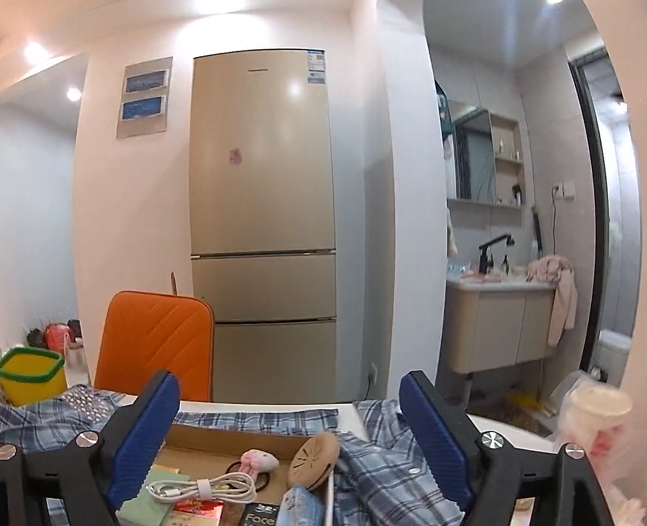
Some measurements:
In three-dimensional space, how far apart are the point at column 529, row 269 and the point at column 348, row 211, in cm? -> 109.2 cm.
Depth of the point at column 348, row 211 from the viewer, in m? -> 1.666 m.
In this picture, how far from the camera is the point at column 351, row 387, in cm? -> 174.1 cm.
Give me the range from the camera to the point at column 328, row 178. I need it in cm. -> 112.0 cm.
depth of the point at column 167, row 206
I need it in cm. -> 152.0 cm.
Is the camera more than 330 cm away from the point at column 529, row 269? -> No.
